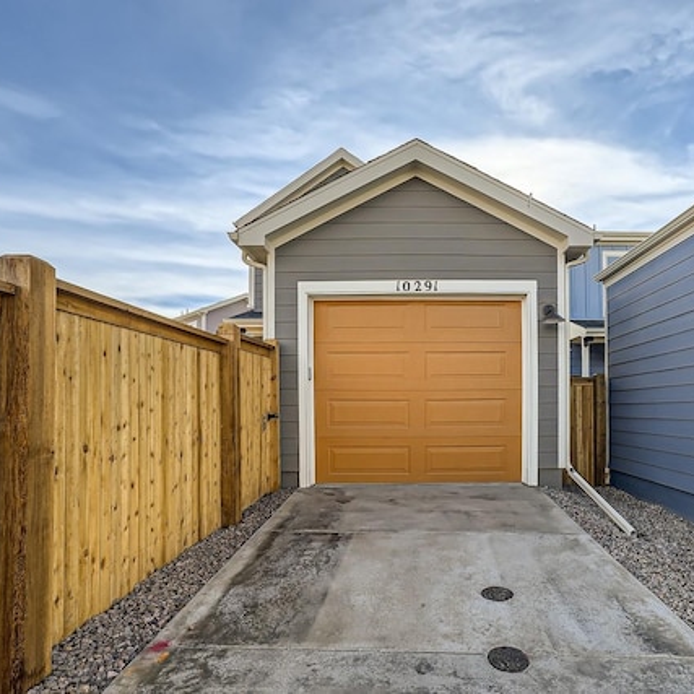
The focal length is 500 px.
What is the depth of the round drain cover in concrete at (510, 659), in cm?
224.8
